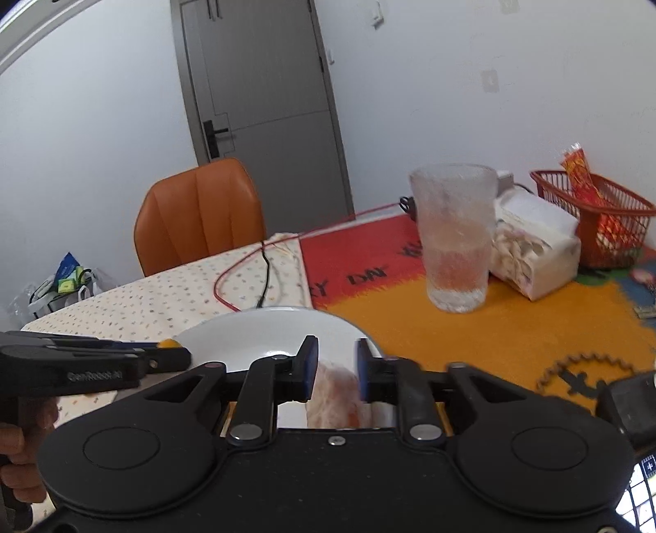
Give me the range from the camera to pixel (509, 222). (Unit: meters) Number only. 0.288
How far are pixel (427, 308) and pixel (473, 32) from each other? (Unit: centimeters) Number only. 67.3
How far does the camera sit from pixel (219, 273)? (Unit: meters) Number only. 0.459
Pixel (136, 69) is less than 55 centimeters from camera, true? no
